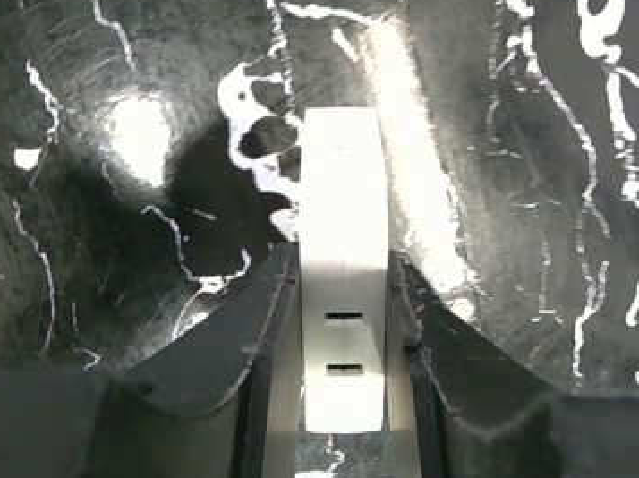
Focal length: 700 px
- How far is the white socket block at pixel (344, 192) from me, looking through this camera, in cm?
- 12.9 cm
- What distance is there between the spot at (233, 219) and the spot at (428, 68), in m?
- 0.076 m
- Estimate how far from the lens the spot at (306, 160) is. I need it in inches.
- 5.4 in
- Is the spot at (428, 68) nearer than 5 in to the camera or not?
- No
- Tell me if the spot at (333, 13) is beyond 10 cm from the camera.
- Yes
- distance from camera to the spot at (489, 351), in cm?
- 9.2 cm
